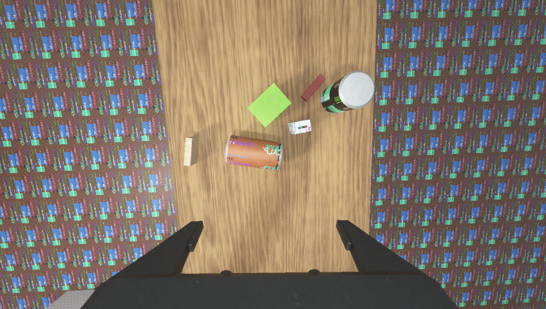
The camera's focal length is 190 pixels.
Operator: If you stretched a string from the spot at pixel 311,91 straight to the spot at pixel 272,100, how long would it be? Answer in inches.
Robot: 4.4 inches
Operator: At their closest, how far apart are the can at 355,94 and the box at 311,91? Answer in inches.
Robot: 0.6 inches
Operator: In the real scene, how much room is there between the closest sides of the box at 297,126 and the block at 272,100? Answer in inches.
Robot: 1.2 inches
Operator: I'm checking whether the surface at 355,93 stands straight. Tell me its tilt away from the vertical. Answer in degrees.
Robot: 90 deg
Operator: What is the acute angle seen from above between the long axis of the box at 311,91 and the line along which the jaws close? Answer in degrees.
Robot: 49 deg
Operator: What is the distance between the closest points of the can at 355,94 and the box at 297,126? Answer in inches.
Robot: 2.3 inches
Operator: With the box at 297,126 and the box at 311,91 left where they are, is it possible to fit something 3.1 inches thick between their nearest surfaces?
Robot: No
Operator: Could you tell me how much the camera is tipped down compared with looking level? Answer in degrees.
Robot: 82 deg
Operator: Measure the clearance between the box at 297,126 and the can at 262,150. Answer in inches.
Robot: 1.2 inches
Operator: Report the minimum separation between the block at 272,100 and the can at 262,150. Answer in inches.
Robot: 1.1 inches
